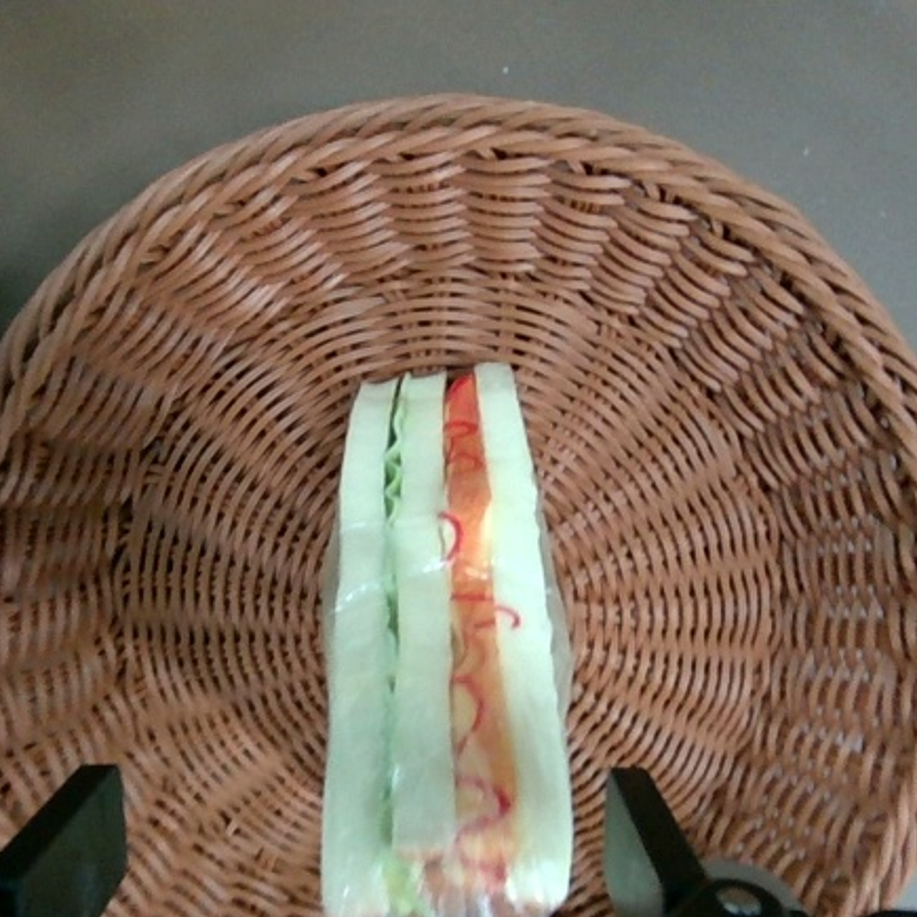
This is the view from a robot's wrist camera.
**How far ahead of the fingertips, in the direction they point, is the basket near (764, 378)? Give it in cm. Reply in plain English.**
That'd be 9.4 cm.

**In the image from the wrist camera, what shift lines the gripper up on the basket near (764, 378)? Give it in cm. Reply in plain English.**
Needs 11.2 cm to the right and 7.9 cm up to point at the basket near (764, 378).

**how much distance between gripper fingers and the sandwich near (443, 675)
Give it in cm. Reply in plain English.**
Estimated at 2.7 cm.

